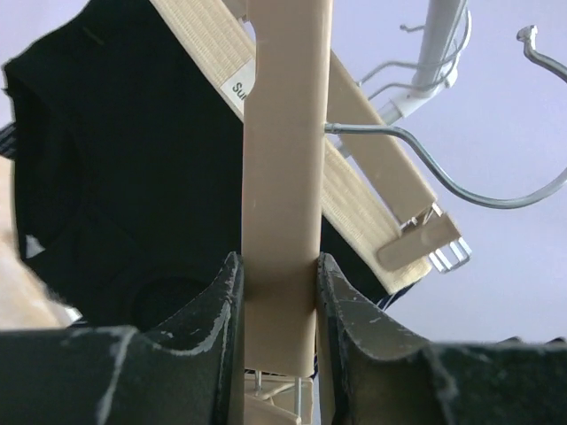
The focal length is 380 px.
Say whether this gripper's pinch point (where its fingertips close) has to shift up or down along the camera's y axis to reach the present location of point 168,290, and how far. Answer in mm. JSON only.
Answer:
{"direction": "down", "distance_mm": 37}

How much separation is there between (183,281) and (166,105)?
123 millimetres

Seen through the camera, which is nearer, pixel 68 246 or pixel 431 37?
pixel 431 37

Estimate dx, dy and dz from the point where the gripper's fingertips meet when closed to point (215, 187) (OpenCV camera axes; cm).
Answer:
(-4.6, -3.7, 11.3)

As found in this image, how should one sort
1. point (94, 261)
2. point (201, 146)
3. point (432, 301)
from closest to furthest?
point (201, 146) → point (94, 261) → point (432, 301)

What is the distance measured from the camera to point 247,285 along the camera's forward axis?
10.8 cm

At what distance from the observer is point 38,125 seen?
0.869 feet

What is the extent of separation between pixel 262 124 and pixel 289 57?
0.02 m

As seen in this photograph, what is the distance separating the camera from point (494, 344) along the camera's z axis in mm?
33

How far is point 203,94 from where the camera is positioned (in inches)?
10.04

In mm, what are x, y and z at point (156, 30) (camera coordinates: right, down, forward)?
(-84, -120, 250)

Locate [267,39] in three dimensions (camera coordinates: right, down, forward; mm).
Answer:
(-5, -57, 127)

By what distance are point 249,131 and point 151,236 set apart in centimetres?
16.9

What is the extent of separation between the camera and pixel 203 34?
231 millimetres

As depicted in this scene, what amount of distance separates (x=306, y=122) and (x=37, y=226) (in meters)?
0.25

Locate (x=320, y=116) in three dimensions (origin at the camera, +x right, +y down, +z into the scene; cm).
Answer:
(1.2, -3.3, 13.0)

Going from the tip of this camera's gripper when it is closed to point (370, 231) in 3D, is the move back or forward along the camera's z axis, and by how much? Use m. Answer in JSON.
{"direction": "forward", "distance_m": 0.102}

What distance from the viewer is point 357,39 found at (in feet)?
2.44

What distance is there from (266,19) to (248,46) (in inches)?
4.50

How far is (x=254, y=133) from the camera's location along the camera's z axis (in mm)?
132

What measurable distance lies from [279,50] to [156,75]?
0.16 metres

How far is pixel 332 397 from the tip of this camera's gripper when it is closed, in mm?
68

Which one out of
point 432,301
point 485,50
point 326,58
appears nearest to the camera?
point 326,58

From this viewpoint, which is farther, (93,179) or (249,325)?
(93,179)

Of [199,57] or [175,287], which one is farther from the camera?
[175,287]

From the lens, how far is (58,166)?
0.27m

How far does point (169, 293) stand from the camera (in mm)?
277
